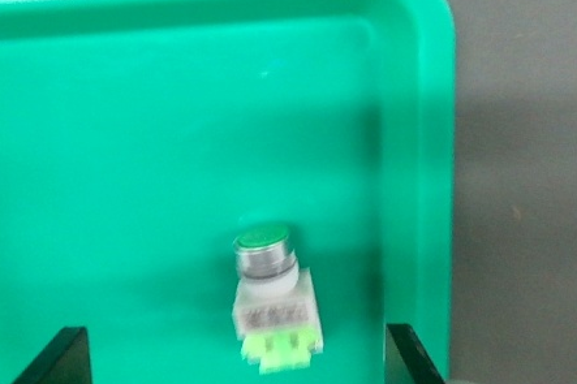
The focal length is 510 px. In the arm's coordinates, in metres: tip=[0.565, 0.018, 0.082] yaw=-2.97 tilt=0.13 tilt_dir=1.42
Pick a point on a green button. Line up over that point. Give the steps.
Green button: pixel (274, 297)
Spot straight below the gripper: (254, 272)
Error right in the picture ≈ 0.009 m
Error up in the picture ≈ -0.013 m
Picture right, in the arm's axes = (cos(yaw), sin(yaw)) = (cos(-2.97), sin(-2.97)) = (-0.985, -0.171)
Picture up, in the arm's axes = (-sin(yaw), cos(yaw)) = (0.171, -0.985)
Move = error right * picture right + error up * picture up = 0.009 * (-0.985, -0.171) + (-0.013) * (0.171, -0.985) = (-0.011, 0.011) m
Goal = tip + move = (0.565, 0.018) + (-0.011, 0.011) = (0.554, 0.029) m
Distance to move = sqrt((-0.011)^2 + 0.011^2) = 0.016 m
Lined up to begin with (within 0.02 m)? 0.016 < 0.02, so yes
